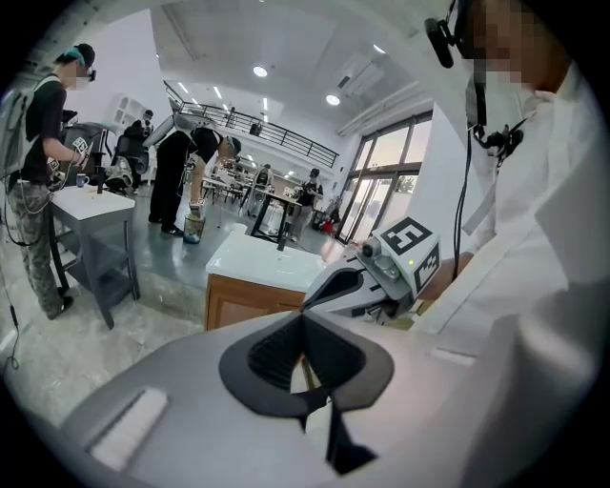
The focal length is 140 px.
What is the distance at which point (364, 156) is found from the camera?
4682 mm

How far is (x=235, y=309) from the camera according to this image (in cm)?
52.6

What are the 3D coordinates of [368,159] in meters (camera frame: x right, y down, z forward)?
(2.287, -2.910, 4.404)

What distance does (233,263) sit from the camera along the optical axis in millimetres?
528

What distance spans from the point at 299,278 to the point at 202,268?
94.7 cm

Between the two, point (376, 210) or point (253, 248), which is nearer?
point (253, 248)

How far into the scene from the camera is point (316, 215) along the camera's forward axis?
5428 millimetres

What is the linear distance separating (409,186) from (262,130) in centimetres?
559.0

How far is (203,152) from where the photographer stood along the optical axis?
111.2cm

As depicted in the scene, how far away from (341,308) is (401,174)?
420.3 centimetres

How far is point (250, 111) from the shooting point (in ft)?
14.47

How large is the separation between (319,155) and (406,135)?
11.313ft

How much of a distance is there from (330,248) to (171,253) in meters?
3.03

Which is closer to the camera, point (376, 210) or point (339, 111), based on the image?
point (376, 210)

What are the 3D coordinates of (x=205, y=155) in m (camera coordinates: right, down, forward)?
(-0.968, -0.856, 1.134)

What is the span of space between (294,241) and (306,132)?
5050mm

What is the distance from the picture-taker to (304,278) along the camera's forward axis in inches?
25.55

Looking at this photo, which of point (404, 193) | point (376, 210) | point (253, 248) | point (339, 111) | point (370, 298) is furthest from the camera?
point (339, 111)

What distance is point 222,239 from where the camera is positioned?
1.72 m

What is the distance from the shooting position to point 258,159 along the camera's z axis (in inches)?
209.32

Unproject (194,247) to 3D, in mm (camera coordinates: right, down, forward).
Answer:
(-1124, 54, 1287)

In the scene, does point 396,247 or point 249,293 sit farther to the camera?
point 249,293

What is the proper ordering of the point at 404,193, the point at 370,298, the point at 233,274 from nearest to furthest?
the point at 370,298
the point at 233,274
the point at 404,193
